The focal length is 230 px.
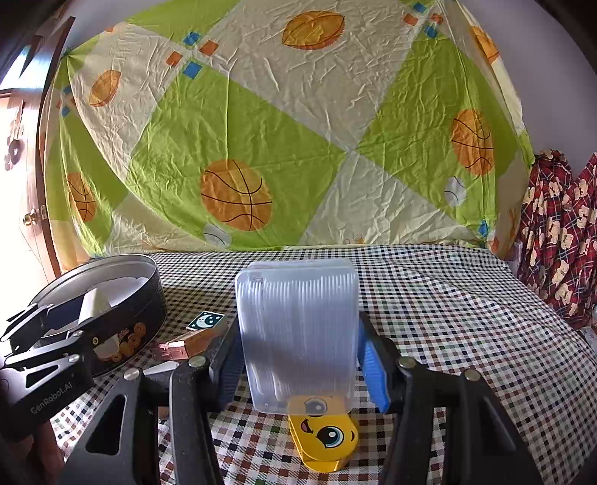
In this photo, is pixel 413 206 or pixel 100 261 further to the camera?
pixel 413 206

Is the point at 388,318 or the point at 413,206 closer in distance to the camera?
the point at 388,318

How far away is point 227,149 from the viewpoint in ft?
1.408

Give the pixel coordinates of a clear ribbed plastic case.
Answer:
(298, 329)

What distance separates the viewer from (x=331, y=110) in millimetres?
401

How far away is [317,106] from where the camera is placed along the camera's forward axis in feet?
1.312

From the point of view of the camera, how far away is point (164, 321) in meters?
0.273

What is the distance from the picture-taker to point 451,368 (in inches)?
6.69

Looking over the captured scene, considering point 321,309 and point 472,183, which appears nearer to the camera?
point 321,309

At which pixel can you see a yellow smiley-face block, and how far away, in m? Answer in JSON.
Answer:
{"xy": [324, 439], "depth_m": 0.104}

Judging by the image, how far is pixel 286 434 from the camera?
5.15 inches

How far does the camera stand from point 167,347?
0.170m

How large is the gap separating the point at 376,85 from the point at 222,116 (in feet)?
1.049

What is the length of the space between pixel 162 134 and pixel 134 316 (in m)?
0.398

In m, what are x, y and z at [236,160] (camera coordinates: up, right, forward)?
(0.167, -0.124, 0.437)

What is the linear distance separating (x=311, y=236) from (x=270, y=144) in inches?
8.43

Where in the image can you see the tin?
[120, 299]

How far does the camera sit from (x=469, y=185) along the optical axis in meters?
0.414

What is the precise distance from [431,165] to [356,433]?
1.616ft

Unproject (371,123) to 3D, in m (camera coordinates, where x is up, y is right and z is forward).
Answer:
(0.241, 0.143, 0.405)
